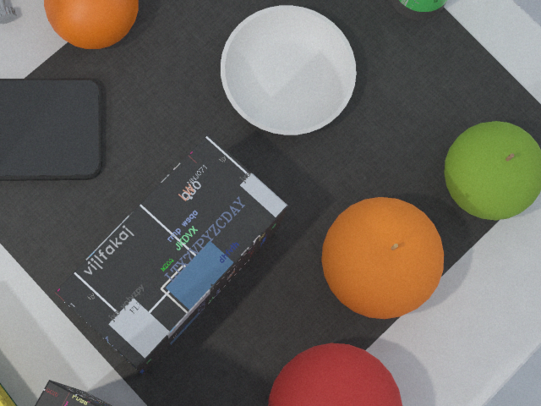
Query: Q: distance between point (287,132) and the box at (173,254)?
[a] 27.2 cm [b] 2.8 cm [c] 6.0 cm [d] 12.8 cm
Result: [d] 12.8 cm
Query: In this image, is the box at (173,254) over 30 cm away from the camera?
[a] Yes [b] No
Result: [a] Yes
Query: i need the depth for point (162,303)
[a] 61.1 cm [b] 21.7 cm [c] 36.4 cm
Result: [a] 61.1 cm
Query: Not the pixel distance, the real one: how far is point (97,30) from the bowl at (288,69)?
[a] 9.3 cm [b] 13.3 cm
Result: [b] 13.3 cm
